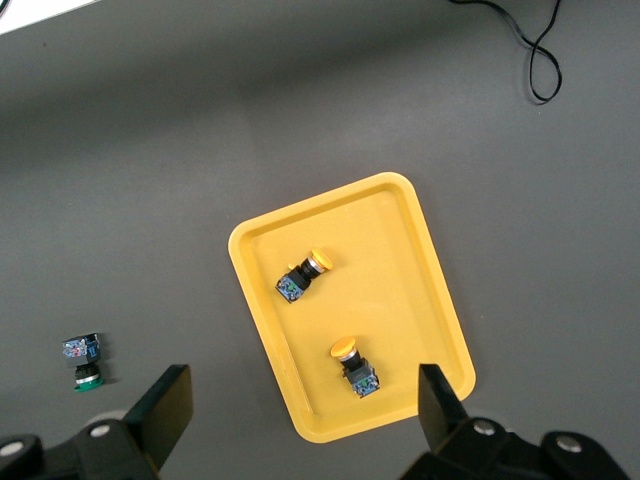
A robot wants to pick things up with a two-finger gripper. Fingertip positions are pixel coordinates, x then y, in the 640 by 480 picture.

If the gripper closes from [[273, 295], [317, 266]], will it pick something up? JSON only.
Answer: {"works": false, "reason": "finger_hits_object"}

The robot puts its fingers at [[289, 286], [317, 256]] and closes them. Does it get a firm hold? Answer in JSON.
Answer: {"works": false, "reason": "too_narrow"}

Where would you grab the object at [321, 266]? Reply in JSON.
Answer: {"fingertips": [[289, 256], [317, 286]]}

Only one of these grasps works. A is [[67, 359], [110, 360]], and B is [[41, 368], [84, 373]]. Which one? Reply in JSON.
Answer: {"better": "A", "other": "finger_hits_object"}

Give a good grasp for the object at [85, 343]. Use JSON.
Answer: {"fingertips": [[64, 361], [108, 339]]}

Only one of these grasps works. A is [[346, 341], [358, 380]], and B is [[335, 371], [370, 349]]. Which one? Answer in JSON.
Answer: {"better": "B", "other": "too_narrow"}

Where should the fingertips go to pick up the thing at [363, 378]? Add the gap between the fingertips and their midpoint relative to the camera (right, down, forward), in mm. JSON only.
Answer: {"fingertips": [[338, 374], [372, 353]], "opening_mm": 58, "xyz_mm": [47, 177, 560]}

